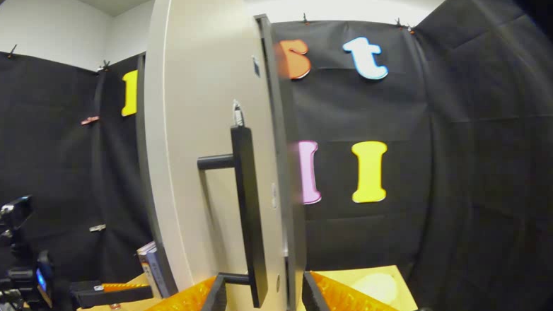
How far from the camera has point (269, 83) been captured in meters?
0.42

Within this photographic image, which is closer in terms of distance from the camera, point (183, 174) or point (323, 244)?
point (183, 174)

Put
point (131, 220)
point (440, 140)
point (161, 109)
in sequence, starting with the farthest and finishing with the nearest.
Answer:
point (131, 220)
point (440, 140)
point (161, 109)

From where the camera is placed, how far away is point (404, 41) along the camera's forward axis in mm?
847

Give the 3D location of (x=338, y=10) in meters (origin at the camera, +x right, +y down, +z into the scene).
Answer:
(0.333, -0.836, 0.902)

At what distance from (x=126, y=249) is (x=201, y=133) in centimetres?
125.0

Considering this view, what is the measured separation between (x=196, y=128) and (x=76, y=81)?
138.8 centimetres

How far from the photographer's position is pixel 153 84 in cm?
11.3

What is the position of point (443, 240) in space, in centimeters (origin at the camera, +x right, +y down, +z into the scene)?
(73.8, 38.7, 71.7)

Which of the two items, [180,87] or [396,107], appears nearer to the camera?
[180,87]

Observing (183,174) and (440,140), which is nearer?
(183,174)

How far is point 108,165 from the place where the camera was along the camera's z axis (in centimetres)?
96.4

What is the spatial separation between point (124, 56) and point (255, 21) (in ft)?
3.60

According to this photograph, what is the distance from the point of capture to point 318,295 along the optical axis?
99 millimetres

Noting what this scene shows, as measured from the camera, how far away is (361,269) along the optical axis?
30.25 inches

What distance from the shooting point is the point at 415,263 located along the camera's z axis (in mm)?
833

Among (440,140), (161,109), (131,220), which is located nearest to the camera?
(161,109)

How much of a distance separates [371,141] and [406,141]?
6.60 inches

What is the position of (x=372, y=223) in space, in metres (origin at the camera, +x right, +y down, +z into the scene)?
(0.415, 0.318, 0.866)

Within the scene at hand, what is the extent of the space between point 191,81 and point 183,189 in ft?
0.28

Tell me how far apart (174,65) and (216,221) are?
129 millimetres

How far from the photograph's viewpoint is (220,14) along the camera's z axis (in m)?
0.21

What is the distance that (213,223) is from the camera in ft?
0.51
